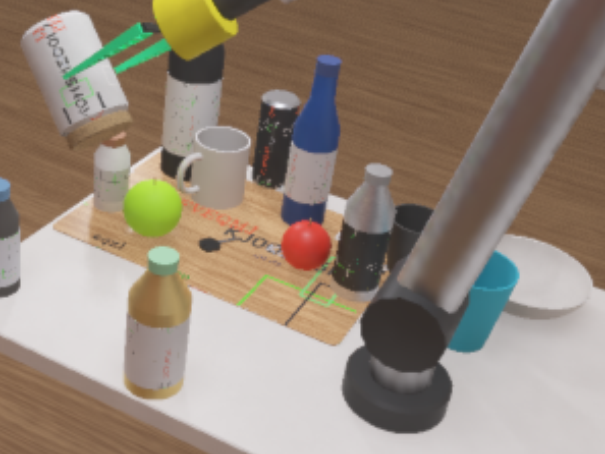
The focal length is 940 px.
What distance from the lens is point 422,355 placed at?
0.91 metres

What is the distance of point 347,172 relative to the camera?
2.98 m

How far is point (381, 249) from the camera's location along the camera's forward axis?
1.11 meters

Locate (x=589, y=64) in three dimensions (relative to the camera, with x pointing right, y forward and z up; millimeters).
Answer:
(221, 746, 126)

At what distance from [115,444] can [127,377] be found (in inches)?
38.58

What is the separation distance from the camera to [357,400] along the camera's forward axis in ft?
3.16

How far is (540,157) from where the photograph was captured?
802mm

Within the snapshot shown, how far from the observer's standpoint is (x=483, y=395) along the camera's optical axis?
103.4 cm

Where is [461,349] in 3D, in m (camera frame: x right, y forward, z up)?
(0.179, 1.088, -0.138)

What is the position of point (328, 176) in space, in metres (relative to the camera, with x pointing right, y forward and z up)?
(0.034, 1.232, 0.066)

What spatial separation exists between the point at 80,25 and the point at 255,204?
1.368ft

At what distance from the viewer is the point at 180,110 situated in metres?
1.27

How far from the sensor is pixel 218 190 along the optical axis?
1.26 meters

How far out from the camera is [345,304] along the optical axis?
3.718ft
